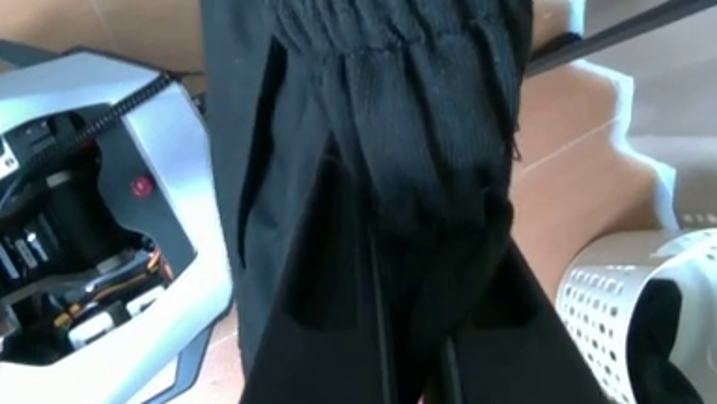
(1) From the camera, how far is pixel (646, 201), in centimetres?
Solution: Approximately 124.0 centimetres.
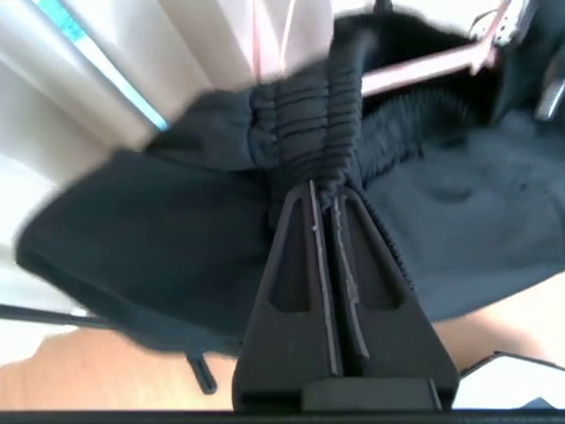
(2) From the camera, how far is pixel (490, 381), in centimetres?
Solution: Approximately 82.3 centimetres.
